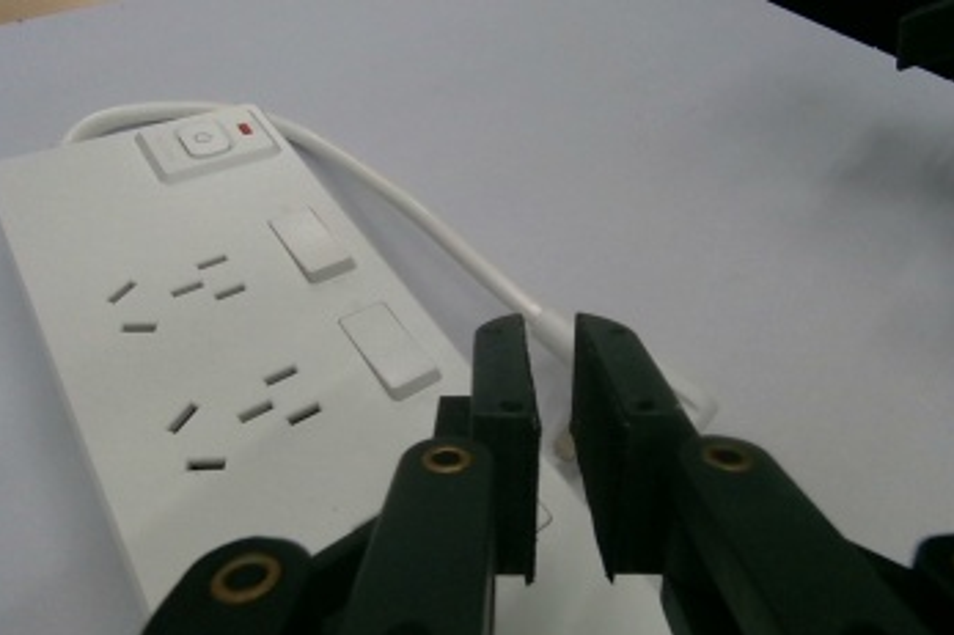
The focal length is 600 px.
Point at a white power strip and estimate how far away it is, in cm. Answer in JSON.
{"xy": [257, 364], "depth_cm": 14.7}
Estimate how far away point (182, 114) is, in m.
0.234
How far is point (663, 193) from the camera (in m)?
0.256
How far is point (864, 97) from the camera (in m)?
0.340
